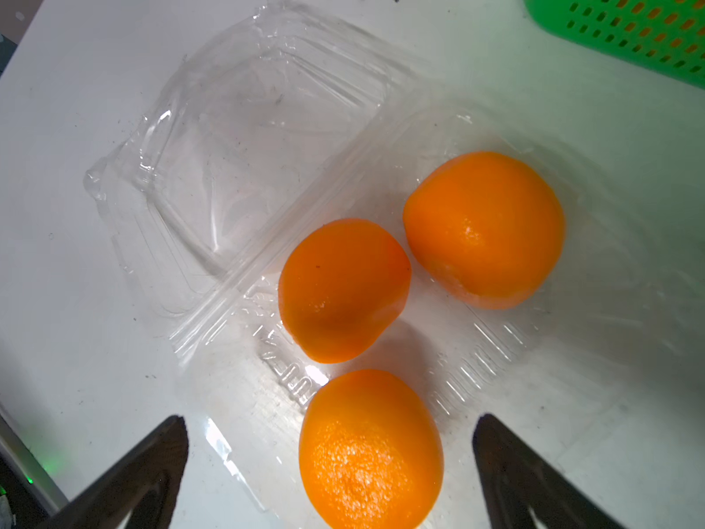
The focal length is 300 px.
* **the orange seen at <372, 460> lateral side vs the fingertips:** right
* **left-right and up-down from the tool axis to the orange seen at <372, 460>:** right by 0.7 in and down by 1.9 in
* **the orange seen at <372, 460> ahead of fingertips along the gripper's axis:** 0.8 in
